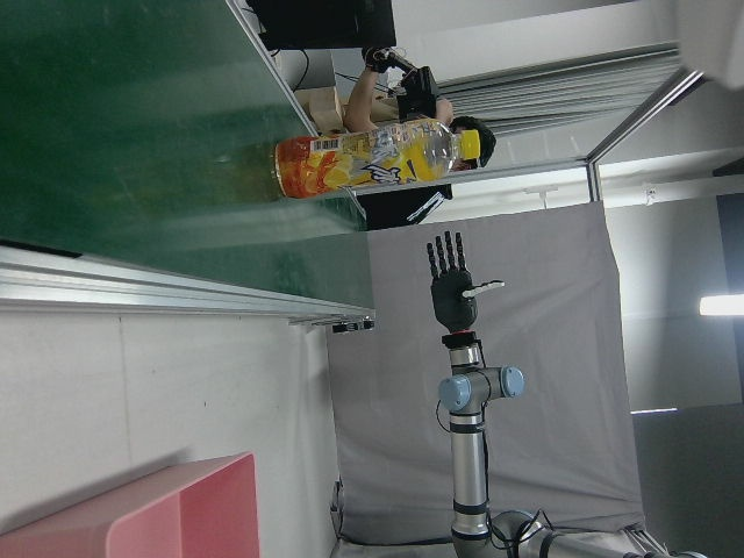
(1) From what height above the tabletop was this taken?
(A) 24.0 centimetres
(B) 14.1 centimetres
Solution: B
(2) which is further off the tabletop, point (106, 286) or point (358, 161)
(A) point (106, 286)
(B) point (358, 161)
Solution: B
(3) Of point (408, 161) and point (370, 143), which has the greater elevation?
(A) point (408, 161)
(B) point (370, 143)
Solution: A
